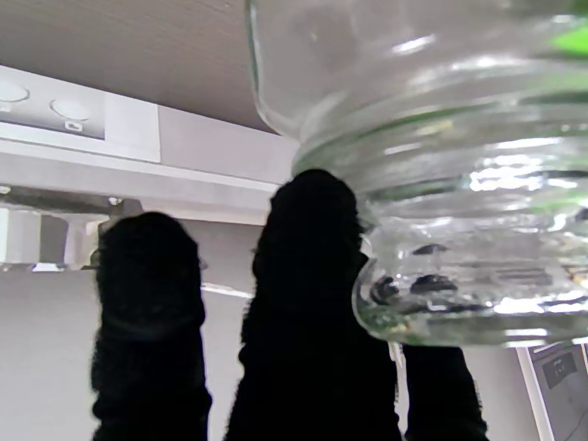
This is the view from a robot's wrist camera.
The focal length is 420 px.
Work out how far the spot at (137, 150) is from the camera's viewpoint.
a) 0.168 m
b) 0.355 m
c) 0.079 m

b) 0.355 m

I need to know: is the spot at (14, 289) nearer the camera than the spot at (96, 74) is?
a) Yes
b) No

a) Yes

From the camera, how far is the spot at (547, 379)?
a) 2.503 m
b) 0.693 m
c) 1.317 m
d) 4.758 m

b) 0.693 m

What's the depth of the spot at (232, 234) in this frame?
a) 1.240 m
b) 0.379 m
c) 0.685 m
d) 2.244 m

b) 0.379 m

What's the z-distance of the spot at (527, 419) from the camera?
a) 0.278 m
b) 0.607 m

b) 0.607 m

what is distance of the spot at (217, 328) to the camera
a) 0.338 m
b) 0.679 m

a) 0.338 m

